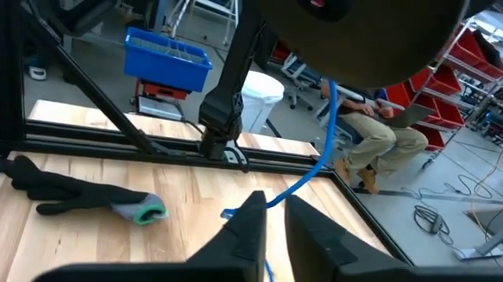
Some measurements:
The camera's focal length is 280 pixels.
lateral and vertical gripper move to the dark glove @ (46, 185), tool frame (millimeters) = 310 left, 127 down
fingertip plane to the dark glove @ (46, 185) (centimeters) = 26.9
